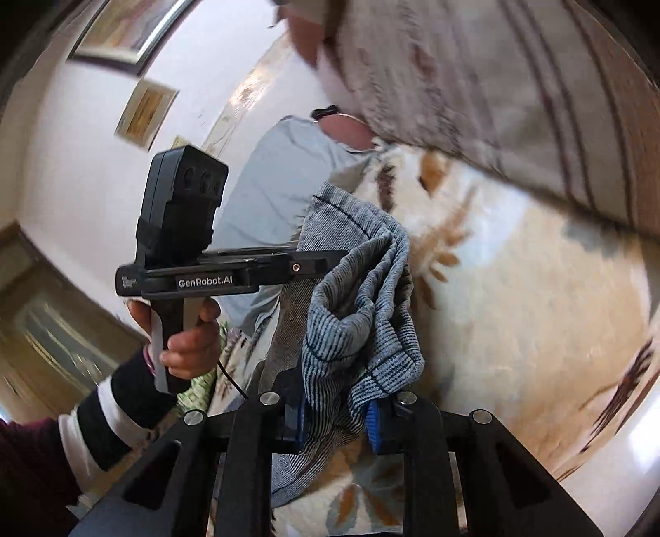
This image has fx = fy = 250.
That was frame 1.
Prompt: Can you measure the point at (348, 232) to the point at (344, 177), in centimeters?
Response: Somewhere around 50.5 cm.

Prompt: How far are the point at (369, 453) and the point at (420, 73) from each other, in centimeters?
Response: Close to 36.2 cm.

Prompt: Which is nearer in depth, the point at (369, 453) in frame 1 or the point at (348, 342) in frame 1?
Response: The point at (348, 342) in frame 1.

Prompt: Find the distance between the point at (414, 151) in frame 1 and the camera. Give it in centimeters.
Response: That's 37.2 cm.

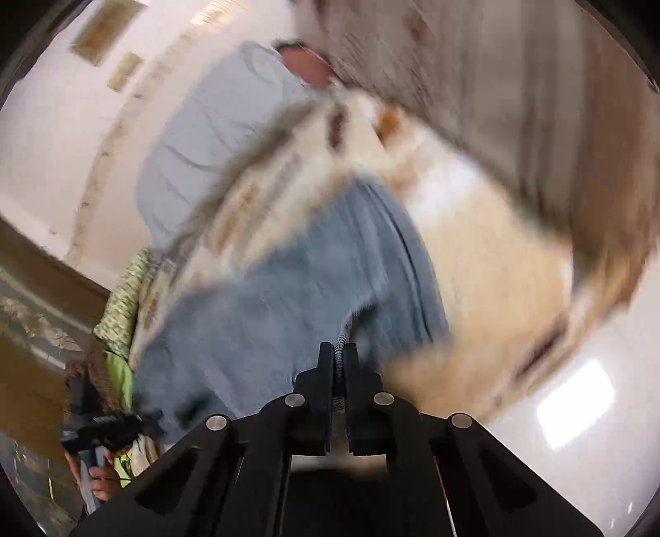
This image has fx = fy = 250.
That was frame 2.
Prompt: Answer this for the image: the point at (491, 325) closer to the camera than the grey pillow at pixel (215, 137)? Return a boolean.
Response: true

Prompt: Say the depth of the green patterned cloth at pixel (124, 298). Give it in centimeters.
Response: Roughly 71.8 cm from the viewpoint.

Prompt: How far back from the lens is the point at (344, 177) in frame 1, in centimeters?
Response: 57.8 cm or so.

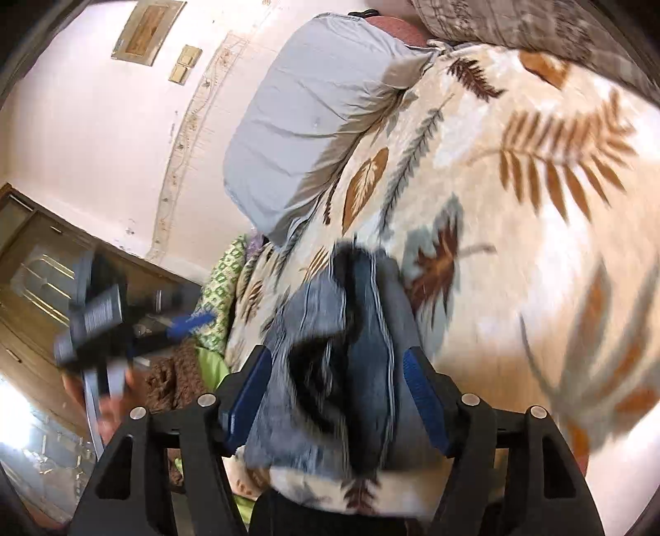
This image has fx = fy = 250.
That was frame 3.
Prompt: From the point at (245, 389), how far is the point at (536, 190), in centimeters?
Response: Just about 23.0 cm.

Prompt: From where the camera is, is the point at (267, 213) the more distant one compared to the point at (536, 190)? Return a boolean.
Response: true

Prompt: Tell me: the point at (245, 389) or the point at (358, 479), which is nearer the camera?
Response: It's the point at (245, 389).

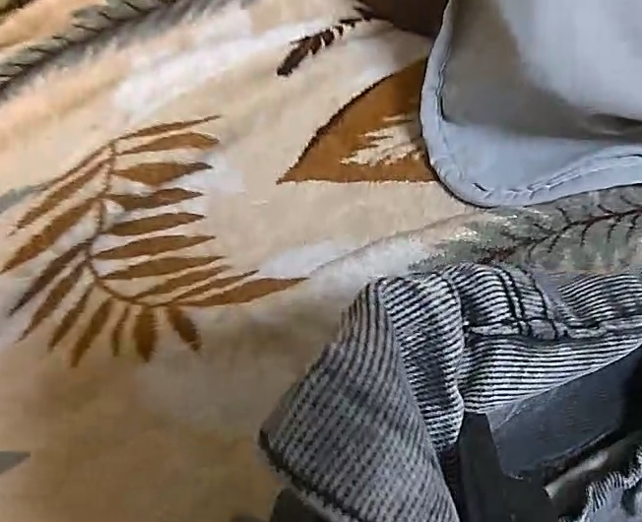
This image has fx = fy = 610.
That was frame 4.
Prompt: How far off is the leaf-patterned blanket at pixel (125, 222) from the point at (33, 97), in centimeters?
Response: About 12.2 cm.

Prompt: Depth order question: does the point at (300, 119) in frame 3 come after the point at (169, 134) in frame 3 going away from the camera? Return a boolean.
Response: false

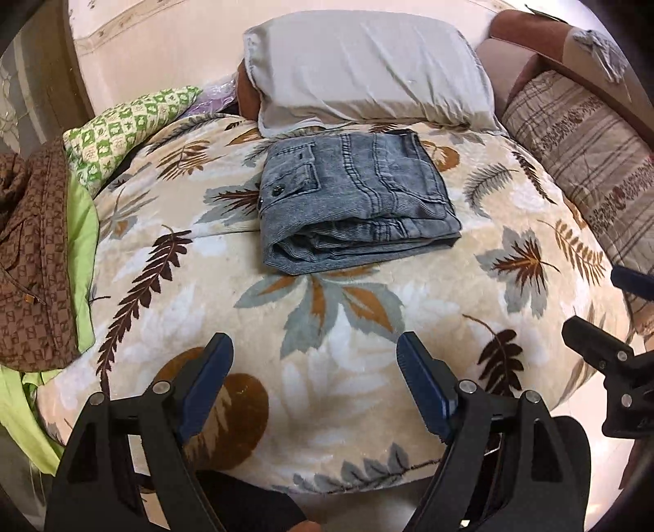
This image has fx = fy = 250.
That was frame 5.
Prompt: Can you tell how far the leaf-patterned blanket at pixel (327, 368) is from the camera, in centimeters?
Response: The camera is 19.0 cm from the leaf-patterned blanket at pixel (327, 368).

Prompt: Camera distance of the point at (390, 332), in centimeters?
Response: The depth is 20.5 cm.

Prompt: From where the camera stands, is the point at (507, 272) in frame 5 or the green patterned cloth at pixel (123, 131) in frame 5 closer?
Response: I'd say the point at (507, 272) in frame 5.

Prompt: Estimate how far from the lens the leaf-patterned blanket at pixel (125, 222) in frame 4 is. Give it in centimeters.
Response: Roughly 30.6 cm.

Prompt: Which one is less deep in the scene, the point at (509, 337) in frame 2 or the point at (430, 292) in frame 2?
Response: Should be the point at (509, 337) in frame 2.

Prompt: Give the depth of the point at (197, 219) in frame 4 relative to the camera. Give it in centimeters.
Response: Depth: 30.8 cm.

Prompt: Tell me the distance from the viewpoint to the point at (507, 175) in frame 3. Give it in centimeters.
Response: I'd say 17.4 cm.

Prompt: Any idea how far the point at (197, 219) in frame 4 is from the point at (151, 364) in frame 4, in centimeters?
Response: About 8.1 cm apart.

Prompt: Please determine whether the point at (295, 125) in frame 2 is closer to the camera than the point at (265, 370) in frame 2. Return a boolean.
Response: false

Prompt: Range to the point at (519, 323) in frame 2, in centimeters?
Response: The camera is 11.2 cm from the point at (519, 323) in frame 2.

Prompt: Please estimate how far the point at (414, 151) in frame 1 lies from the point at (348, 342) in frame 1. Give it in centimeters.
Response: Approximately 39.8 cm.

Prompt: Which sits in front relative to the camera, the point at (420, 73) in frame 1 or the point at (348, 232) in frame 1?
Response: Should be the point at (348, 232) in frame 1.

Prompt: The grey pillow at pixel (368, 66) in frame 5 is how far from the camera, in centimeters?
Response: Depth: 41.6 cm.

